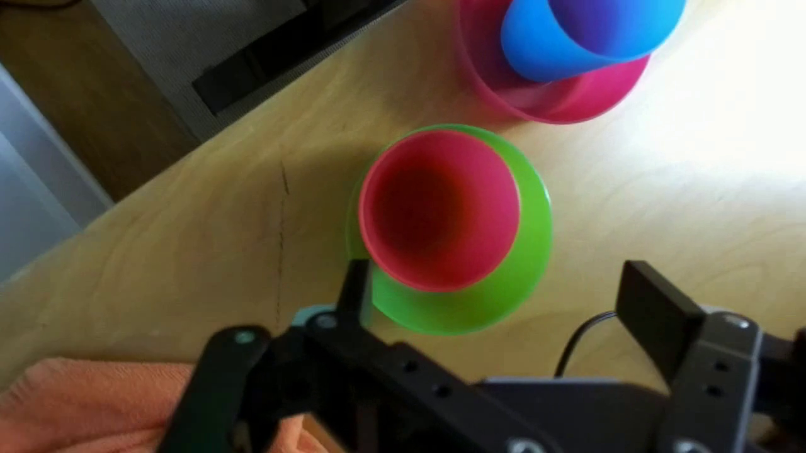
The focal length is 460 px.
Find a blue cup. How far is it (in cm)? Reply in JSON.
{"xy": [536, 48], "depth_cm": 25.1}
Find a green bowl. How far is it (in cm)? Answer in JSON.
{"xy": [465, 309], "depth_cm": 25.3}
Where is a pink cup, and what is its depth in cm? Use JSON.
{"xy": [441, 211], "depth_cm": 28.6}
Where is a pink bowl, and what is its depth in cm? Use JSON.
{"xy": [605, 95], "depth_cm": 28.2}
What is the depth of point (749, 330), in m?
0.111
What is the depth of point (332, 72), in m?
0.289
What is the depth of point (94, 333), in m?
0.277
